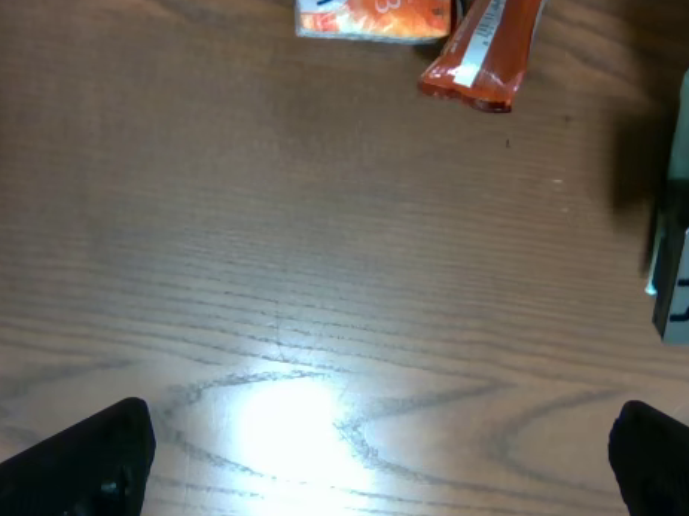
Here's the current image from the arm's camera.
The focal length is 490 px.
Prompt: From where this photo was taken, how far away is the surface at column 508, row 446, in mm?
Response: 303

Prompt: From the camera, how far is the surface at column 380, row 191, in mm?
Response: 267

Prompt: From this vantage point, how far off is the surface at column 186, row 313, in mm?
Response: 272

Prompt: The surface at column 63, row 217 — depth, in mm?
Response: 258

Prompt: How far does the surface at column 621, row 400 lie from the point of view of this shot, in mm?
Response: 303

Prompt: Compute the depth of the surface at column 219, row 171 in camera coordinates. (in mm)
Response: 259

